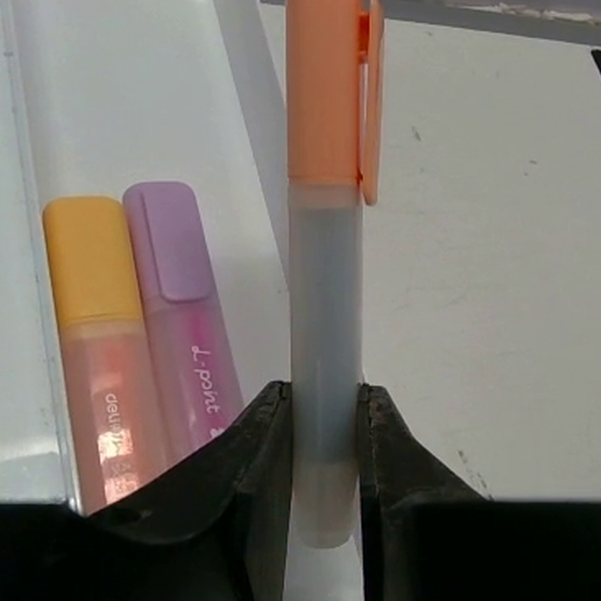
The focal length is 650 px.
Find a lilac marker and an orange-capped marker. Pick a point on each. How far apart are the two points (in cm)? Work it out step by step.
Lilac marker: at (183, 321), depth ≈ 19.2 cm
Orange-capped marker: at (97, 345), depth ≈ 17.8 cm
Difference across the image ≈ 2.1 cm
Depth difference = 19.2 - 17.8 = 1.4 cm
Distance = √(difference across the image² + depth difference²) = √(2.1² + 1.4²) = 2.5 cm
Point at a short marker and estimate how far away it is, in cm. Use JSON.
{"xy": [325, 238], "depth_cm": 12.4}
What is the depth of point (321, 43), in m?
0.116
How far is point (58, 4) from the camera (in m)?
0.233
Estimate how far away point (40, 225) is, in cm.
18.7
